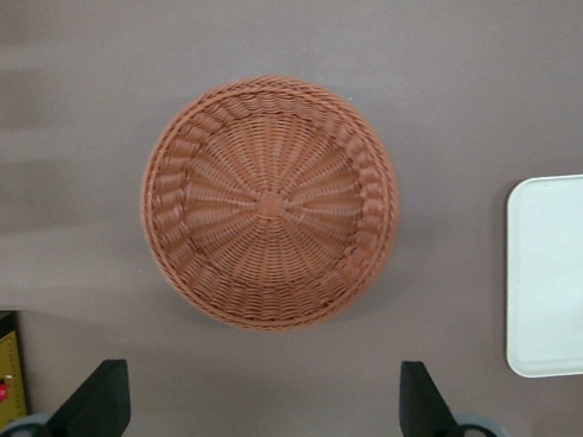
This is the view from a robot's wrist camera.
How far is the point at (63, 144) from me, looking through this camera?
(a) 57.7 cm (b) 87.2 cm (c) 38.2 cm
a
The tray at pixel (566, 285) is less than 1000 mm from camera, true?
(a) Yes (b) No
a
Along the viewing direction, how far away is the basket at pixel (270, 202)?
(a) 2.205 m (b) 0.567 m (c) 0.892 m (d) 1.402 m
b
